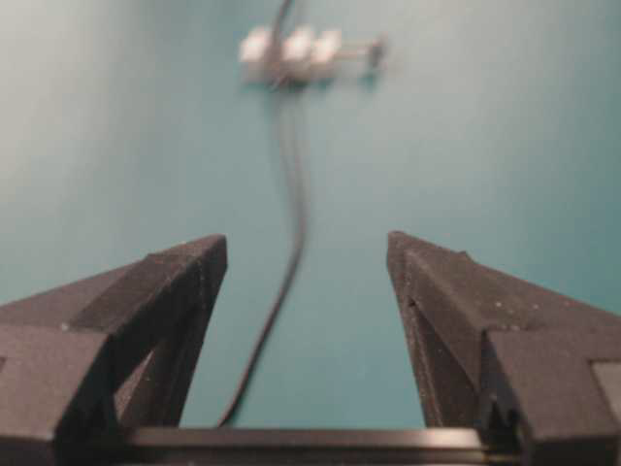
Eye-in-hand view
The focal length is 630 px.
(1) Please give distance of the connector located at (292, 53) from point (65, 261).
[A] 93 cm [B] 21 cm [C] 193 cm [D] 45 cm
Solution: [B] 21 cm
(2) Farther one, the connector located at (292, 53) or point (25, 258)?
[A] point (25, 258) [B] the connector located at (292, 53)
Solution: [B] the connector located at (292, 53)
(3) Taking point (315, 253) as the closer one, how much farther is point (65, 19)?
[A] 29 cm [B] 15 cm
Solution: [B] 15 cm
